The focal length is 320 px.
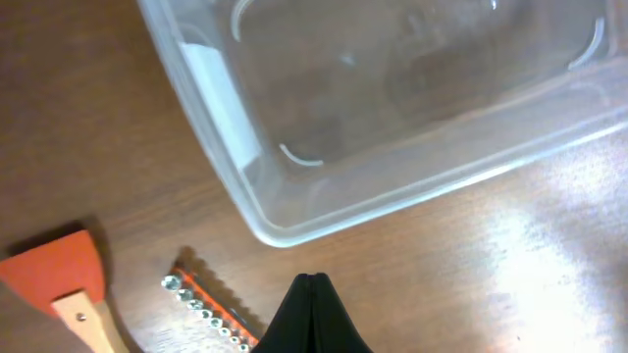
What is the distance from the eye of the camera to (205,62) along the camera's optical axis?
19.7 centimetres

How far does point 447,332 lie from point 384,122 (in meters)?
0.230

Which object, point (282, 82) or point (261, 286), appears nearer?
point (282, 82)

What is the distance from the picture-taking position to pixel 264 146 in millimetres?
277

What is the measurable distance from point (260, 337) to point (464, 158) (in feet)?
0.878

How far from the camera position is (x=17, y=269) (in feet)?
0.960

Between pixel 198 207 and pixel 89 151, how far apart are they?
10.6 cm

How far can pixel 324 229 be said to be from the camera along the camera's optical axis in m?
0.209

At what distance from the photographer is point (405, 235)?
11.79 inches

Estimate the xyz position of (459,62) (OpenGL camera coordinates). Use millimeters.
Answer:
(118, 94, -259)

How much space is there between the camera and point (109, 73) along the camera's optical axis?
0.261m

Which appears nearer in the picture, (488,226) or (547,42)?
(547,42)

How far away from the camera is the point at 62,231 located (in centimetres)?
29.8

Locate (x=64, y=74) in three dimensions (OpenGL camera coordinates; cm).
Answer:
(-20.8, 8.6, -26.2)

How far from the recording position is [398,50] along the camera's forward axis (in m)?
0.257

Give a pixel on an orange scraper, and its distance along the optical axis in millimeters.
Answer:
(59, 279), 296 millimeters

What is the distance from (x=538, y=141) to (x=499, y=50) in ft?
0.286

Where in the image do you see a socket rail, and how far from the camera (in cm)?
(211, 314), 30.1 cm
